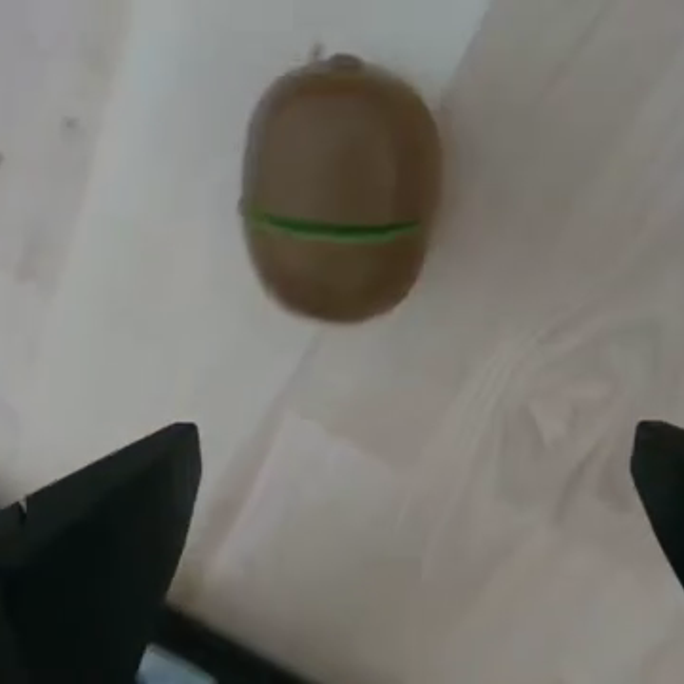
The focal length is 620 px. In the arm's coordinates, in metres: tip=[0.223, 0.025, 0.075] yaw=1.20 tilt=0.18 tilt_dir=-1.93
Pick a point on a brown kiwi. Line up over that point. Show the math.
Brown kiwi: pixel (342, 187)
Going straight down, the gripper lands at: (450, 312)
Offset right in the image ≈ -0.023 m
Offset up in the image ≈ 0.042 m
Image right, in the arm's axes = (cos(yaw), sin(yaw)) = (cos(1.20), sin(1.20)) = (0.362, 0.932)
Image up, in the arm's axes = (-sin(yaw), cos(yaw)) = (-0.932, 0.362)
Move = offset right × image right + offset up × image up = -0.023 × (0.362, 0.932) + 0.042 × (-0.932, 0.362) = (-0.047, -0.006) m
Target = tip + move = (0.223, 0.025) + (-0.047, -0.006) = (0.176, 0.019) m
Length of the move = √((-0.047)² + (-0.006)²) = 0.047 m
Already lined up (within 0.02 m)? 0.047 ≥ 0.02, so no
